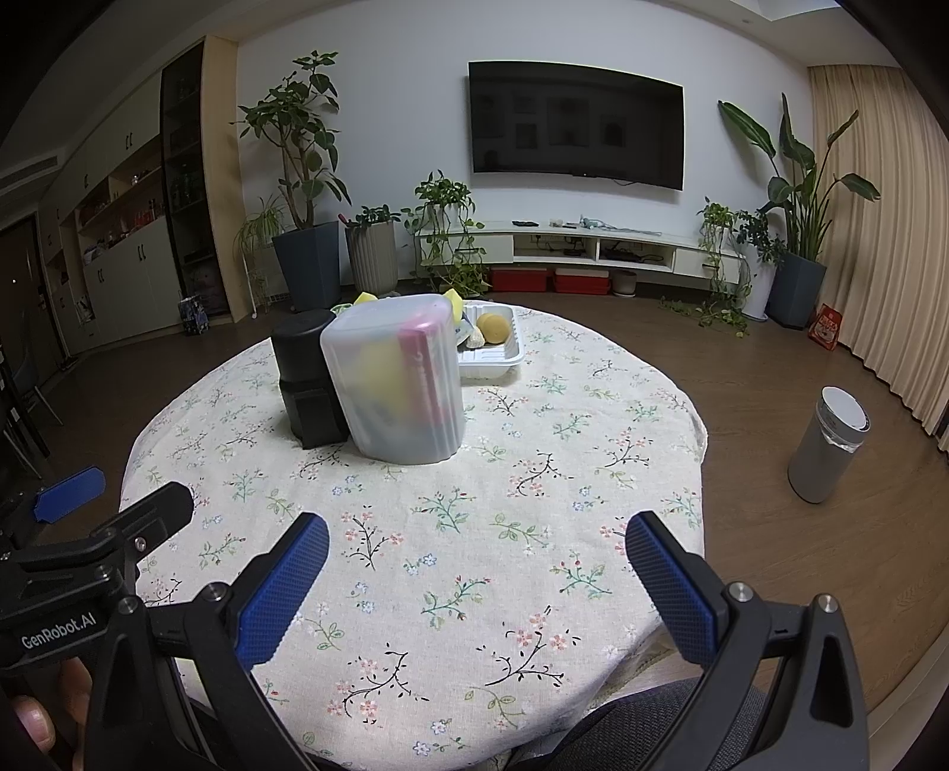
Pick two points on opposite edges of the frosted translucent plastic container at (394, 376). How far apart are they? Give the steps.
Physical size: about 10.5 cm
Opposite edges: (334, 388), (459, 374)
Apparent size = sqrt((459 - 334)^2 + (388 - 374)^2) = 126 px
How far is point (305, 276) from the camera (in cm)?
186.8
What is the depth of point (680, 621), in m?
0.066
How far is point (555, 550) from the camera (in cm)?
23.7
